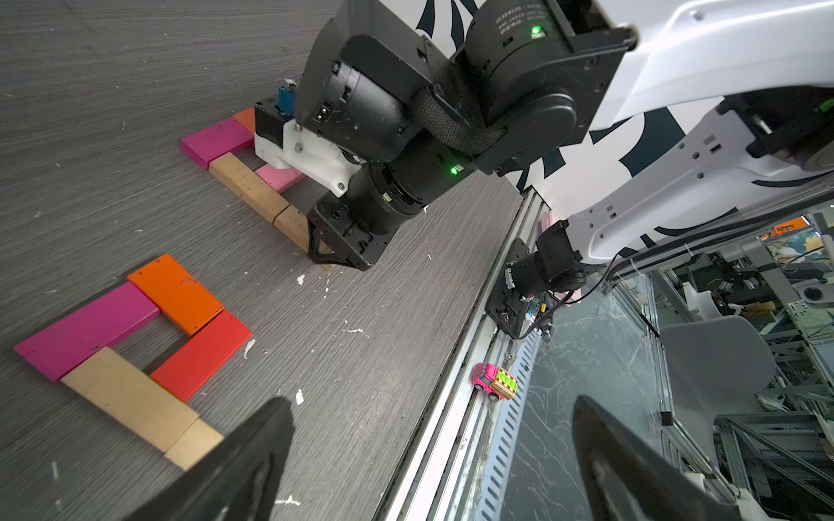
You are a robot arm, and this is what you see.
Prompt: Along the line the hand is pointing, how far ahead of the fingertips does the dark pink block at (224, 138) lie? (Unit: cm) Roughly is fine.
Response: roughly 26 cm

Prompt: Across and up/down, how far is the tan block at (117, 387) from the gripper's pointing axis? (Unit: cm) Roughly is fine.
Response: left 20 cm / down 7 cm

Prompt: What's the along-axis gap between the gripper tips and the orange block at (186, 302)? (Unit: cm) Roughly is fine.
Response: roughly 13 cm

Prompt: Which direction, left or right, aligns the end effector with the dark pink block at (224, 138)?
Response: left

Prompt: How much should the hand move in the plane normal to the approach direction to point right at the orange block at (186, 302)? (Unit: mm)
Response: left 188 mm / down 50 mm

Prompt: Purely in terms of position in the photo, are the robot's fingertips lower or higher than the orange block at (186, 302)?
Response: lower

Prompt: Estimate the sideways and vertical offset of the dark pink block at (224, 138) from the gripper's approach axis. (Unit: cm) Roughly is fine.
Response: left 21 cm / up 5 cm

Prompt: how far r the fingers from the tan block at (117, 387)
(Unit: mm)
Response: roughly 226 mm

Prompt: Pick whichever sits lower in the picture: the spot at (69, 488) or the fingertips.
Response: the spot at (69, 488)

